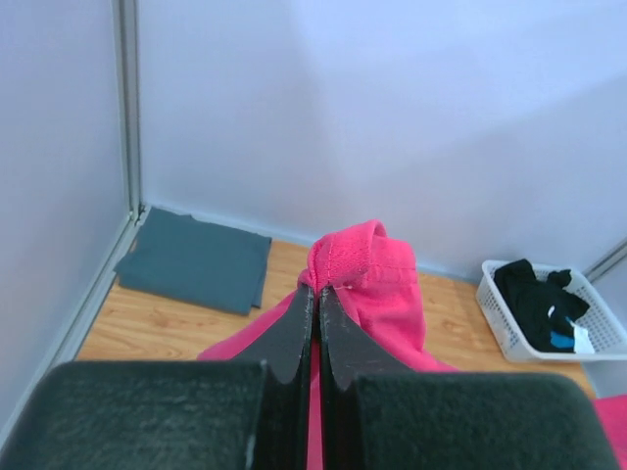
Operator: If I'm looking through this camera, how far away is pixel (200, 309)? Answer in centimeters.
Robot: 74.8cm.
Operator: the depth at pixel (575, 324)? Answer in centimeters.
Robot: 100.9cm.
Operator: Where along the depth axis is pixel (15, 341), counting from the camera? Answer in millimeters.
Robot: 520mm.
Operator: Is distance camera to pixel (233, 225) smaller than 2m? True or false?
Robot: True.
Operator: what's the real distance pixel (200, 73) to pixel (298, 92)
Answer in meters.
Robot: 0.179m.
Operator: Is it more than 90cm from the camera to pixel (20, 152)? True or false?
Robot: False.
